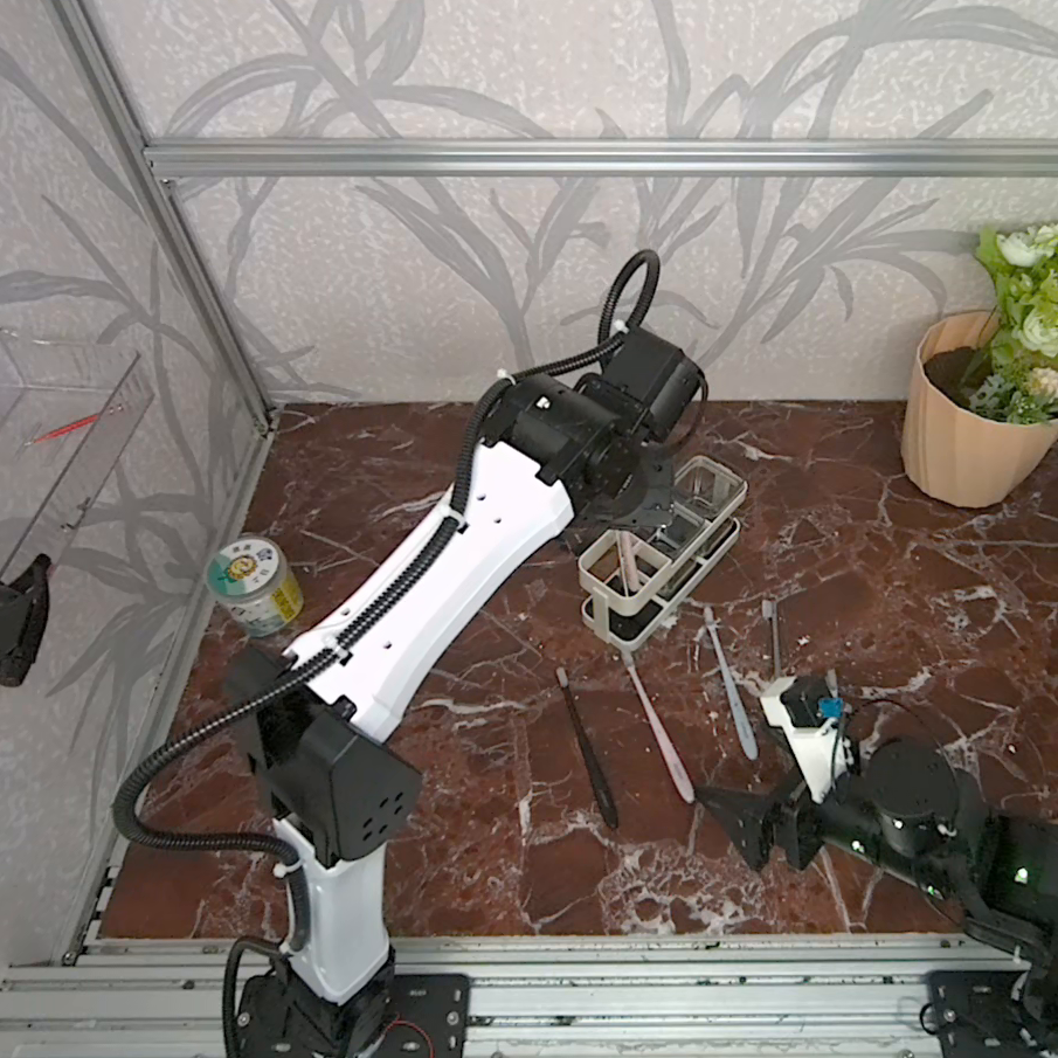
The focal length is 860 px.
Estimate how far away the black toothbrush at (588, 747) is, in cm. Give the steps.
True size ~ 18.0 cm
Edge pixels: (559, 666), (617, 828)
Size in the image = sqrt((617 - 559)**2 + (828 - 666)**2) = 172 px
Depth = focal length * true size / size in the image = 860 * 18.0 / 172 = 90.0 cm
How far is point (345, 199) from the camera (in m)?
1.02
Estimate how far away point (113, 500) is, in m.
0.95
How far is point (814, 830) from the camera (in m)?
0.68
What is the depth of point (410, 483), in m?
1.16
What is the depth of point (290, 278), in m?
1.10
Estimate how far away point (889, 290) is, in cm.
113.4
